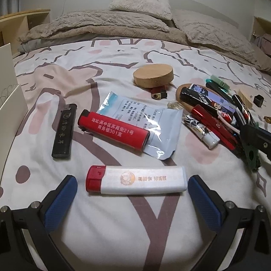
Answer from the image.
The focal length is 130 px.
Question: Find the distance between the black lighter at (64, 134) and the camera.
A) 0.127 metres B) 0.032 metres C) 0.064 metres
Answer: A

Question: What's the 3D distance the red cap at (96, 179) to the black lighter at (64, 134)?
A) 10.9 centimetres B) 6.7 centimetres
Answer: B

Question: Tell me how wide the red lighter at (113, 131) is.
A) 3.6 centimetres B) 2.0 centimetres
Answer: B

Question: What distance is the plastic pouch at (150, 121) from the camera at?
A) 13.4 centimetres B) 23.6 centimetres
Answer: A

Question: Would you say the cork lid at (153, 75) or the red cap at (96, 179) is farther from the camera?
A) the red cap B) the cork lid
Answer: B

